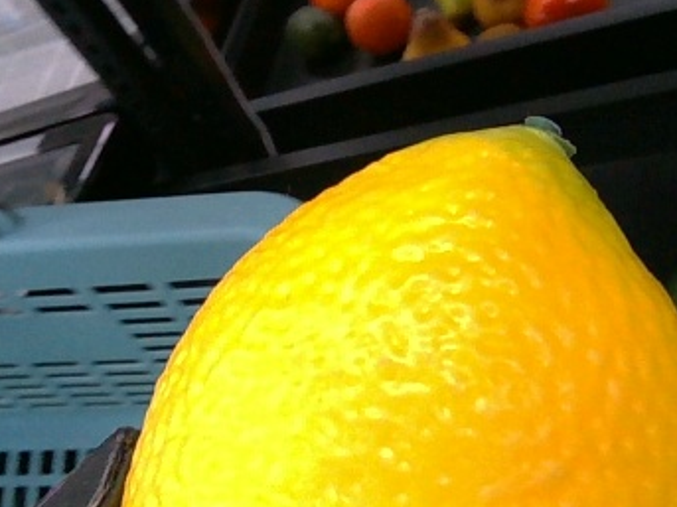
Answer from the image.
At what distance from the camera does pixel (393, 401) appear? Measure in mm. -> 67 millimeters
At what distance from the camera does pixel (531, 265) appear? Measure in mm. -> 72 millimeters
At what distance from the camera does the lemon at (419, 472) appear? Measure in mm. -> 65 millimeters
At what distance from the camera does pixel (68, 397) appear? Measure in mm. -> 389 millimeters
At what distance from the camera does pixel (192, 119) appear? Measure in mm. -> 791 millimeters
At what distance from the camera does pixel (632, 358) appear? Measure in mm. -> 72 millimeters
